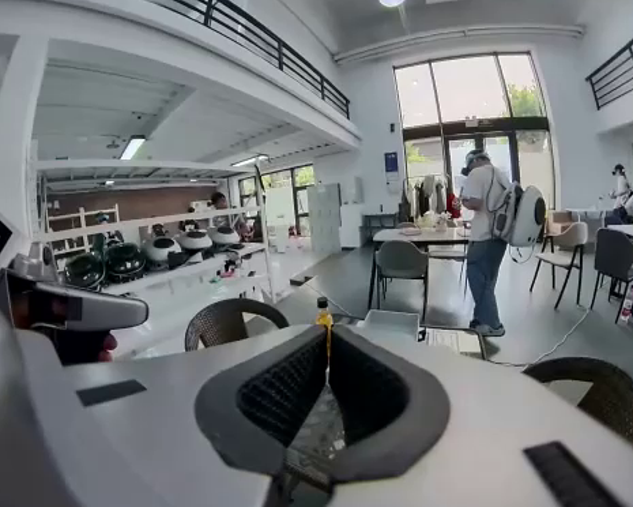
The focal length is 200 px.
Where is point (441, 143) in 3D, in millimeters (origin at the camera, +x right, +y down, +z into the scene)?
(2800, -2392, 3718)

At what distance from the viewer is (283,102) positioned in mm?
2194

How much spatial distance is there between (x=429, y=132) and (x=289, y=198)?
4.172 meters

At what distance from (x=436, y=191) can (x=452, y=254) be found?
228.2cm

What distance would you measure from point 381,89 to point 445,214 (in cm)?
399.6

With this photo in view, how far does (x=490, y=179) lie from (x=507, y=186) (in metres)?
0.141

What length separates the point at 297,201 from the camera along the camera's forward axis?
5.900 meters

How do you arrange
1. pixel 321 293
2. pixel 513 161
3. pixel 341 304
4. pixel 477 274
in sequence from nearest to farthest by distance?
pixel 477 274, pixel 341 304, pixel 321 293, pixel 513 161

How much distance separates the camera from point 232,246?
6.694ft

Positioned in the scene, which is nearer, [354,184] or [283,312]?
[283,312]

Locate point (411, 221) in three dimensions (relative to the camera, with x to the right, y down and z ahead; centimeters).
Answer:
(208.2, -66.9, 418.5)

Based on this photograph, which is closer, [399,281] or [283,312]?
[283,312]

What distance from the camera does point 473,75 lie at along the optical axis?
289.3 centimetres

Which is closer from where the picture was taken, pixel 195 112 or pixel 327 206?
pixel 195 112

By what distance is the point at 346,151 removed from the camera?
471.4 cm

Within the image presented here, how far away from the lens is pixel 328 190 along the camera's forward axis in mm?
4827

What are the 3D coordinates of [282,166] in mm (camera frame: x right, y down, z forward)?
(-1025, -2520, 5677)

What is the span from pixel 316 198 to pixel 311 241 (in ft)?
4.422

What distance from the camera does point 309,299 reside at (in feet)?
8.372

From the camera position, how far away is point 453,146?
363.3cm

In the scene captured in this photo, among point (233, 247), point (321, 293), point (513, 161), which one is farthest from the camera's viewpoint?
point (513, 161)

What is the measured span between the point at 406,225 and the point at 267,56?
10.415ft

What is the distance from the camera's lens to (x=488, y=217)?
121.1 centimetres
